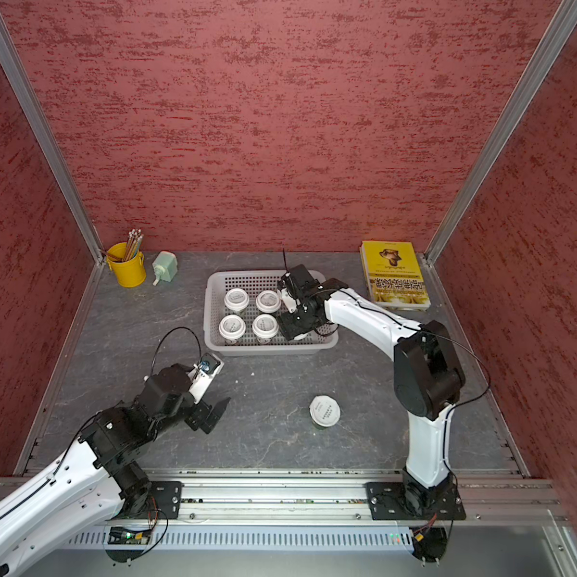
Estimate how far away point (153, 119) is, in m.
0.900
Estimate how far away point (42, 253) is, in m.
0.937
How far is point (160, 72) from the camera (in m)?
0.811
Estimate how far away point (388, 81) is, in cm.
82.4
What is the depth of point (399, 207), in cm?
112.5
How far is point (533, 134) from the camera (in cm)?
83.4
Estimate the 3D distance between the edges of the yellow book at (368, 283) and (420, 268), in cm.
19.1
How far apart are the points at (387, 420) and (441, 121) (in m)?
0.783
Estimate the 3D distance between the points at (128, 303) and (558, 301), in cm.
110.8
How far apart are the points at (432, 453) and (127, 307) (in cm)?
87.7
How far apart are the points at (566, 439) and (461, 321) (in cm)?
42.5
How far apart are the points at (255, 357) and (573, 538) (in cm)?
77.6
